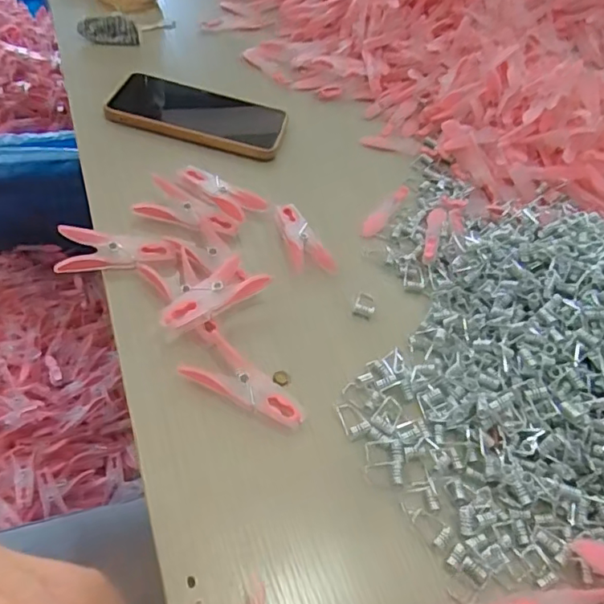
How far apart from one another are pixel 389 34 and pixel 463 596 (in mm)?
582

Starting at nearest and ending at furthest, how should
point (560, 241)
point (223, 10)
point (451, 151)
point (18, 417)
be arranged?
1. point (560, 241)
2. point (451, 151)
3. point (223, 10)
4. point (18, 417)

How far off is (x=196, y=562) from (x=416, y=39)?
1.936 ft

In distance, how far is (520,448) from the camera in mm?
333

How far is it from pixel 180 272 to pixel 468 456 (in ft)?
0.760

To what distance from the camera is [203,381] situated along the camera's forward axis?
33.3 cm

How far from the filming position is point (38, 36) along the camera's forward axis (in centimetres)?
113.9

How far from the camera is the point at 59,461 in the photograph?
0.732 metres

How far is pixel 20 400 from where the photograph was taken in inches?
29.39

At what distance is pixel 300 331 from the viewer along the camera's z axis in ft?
1.252

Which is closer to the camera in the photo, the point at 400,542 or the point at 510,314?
the point at 400,542

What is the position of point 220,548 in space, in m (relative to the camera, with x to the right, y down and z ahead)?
(-0.042, 0.127, 0.283)

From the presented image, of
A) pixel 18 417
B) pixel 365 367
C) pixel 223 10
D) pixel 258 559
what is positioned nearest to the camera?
pixel 258 559

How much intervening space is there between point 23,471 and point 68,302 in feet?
1.114

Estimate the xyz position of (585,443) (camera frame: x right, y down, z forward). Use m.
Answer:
(0.175, 0.088, 0.338)

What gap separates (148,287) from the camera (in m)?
0.372

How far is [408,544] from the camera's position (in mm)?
300

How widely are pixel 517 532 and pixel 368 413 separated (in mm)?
106

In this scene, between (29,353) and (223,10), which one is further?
(29,353)

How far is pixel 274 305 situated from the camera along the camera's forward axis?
39.2 cm

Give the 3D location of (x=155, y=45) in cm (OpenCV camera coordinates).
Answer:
(-16.1, -28.1, 60.0)

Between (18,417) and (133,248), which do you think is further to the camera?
(18,417)

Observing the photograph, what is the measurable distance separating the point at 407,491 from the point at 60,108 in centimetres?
103.5
